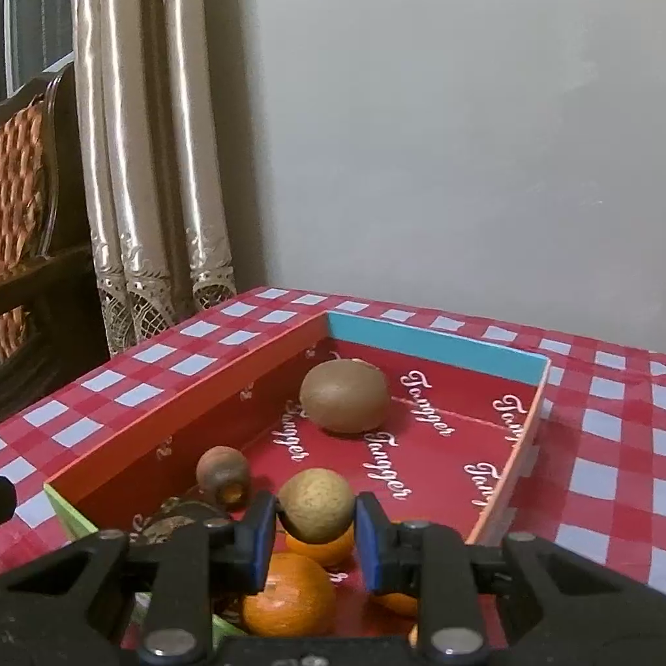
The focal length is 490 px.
Reading the picture downward from its upper edge, which comes last, the kiwi or the small tan fruit seen at <316, 506>?
The small tan fruit
Rebuilding this photo as paper cutout layers, should the oranges be placed behind the kiwi?
No
In the camera's view, which way would the small brown fruit seen at <224, 473> need to slide to line up with the kiwi: right or left?
Right
With pixel columns counted from the left edge, is the tray seen at <436, 340>'s column minus the centre column positive or negative?
Positive
Pulling a blind down over this picture from the top, which disappears first: the small brown fruit seen at <224, 473> or the oranges?
The small brown fruit
If this picture were projected onto a translucent screen, which side would the small brown fruit seen at <224, 473> be on for someone watching from behind it: right or left?
Right
